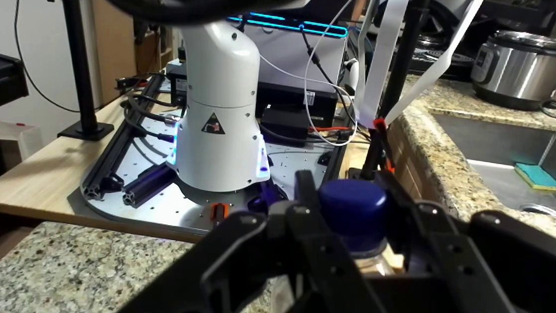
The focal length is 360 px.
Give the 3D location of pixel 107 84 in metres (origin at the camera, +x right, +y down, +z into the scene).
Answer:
(-1.094, -0.463, 2.353)

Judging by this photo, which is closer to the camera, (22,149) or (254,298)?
(254,298)

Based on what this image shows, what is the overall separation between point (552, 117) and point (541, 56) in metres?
0.198

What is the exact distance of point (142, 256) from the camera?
417 millimetres

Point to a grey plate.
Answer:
(298, 165)

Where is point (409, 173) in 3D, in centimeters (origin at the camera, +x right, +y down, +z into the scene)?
(32.1, 4.1, 88.5)

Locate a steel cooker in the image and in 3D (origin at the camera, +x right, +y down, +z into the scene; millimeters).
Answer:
[522,67], at (748, -273, 1114)

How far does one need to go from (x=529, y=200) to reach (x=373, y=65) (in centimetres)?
71.1

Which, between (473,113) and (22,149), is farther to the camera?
(22,149)

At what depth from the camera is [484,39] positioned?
148.8 cm

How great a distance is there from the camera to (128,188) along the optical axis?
1.882 ft

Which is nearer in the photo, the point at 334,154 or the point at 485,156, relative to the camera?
the point at 334,154

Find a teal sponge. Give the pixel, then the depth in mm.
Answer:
(537,176), 1086 mm

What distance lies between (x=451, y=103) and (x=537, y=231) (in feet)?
3.805

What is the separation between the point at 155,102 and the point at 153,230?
17.84 inches

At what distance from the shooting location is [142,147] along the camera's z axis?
2.411 feet

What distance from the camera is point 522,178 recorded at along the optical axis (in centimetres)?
110.0

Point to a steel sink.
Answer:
(497, 136)

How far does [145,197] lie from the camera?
0.594m

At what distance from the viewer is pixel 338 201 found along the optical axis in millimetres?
138

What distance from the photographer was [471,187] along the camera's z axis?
0.666 meters
